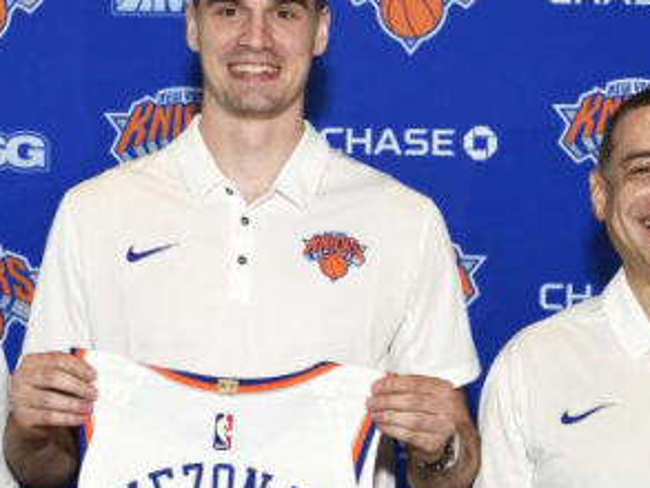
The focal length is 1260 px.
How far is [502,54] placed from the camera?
3.03 metres

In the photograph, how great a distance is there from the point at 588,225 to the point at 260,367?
1177 mm

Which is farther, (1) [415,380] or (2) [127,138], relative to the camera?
(2) [127,138]

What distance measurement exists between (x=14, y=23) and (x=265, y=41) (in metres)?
0.96

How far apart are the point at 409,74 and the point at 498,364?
993mm

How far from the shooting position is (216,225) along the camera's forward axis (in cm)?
225

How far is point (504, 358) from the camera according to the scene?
225 centimetres

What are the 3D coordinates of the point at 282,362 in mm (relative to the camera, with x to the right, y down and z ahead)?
(-74, 207, 2191)

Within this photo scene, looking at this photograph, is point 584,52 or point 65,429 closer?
point 65,429

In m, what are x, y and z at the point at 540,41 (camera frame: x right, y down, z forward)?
(0.51, -0.48, 3.03)

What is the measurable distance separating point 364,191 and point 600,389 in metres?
0.55

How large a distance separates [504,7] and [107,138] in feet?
3.26

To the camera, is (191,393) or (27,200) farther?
(27,200)

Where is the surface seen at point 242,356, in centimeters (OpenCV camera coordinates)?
(-14, 20, 218)

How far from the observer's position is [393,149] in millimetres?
3016

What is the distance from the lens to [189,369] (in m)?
2.19

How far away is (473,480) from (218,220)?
0.65m

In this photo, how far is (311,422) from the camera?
202cm

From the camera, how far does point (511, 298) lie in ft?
10.0

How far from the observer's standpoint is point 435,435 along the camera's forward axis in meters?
2.04

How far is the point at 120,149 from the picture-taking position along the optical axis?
9.80ft
